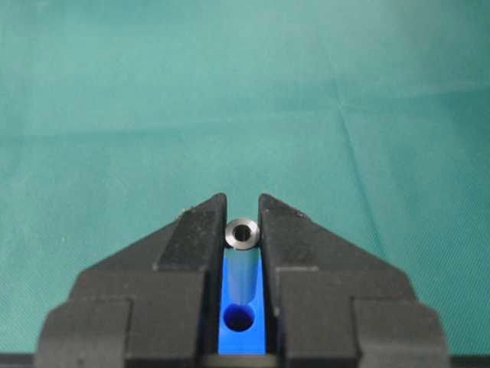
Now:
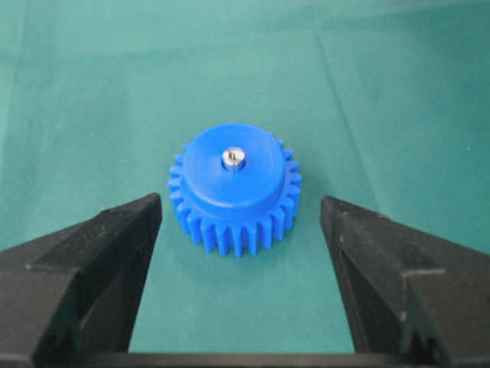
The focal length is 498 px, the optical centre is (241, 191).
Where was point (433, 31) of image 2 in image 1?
[479, 119]
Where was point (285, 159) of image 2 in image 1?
hidden
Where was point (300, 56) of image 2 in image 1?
[321, 145]
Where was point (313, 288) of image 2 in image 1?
out of view
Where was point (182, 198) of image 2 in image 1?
hidden
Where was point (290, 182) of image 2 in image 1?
hidden
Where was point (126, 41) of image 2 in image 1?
[115, 117]
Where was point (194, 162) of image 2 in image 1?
hidden
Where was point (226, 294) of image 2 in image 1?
out of view
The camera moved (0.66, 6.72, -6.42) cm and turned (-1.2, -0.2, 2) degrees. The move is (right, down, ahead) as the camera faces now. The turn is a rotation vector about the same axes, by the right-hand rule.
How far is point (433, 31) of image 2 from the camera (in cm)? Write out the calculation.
In image 1: (479, 119)
Lens distortion: small
With the camera's turn undone = (479, 119) rotated by (1.2, 0.2, -2) degrees = (479, 100)
Shift in y = 100 - 31 = 69 px
Pixels from centre = 100 - 191 = -91 px
Depth = (focal length * move down - pixels from centre * move ahead) / shift = (498 * 6.72 - (-91) * (-6.42)) / 69 = (3346.56 - 584.22) / 69 = 2762.34 / 69 = 40.0 cm
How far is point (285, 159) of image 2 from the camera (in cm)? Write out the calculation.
In image 1: hidden, so can't triangulate
Depth by eye ~ 30.1 cm
